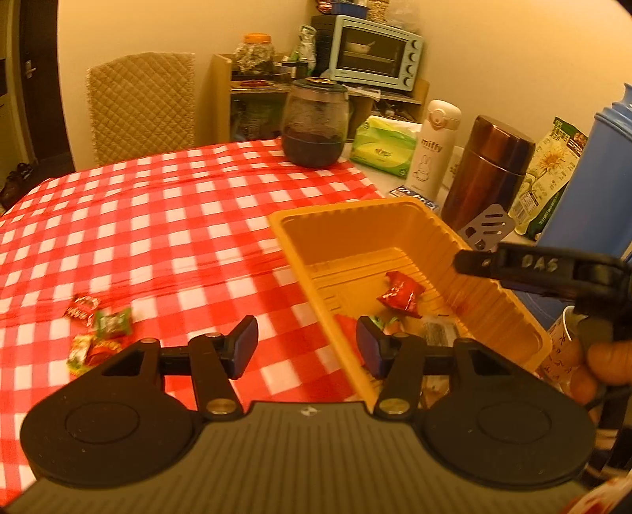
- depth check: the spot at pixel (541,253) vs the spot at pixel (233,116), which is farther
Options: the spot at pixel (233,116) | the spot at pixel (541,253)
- the spot at pixel (233,116)
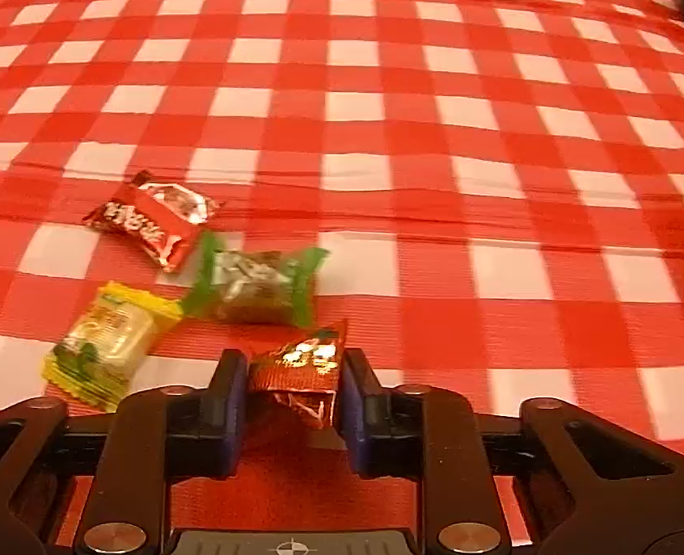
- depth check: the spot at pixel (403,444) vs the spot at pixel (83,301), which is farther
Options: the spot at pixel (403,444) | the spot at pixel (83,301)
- the spot at pixel (83,301)
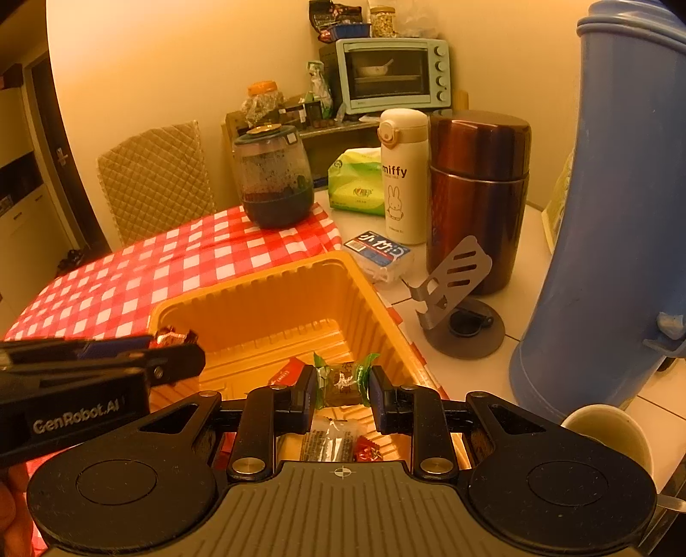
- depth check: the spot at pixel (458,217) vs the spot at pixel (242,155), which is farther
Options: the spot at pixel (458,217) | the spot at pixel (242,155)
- the spot at pixel (242,155)
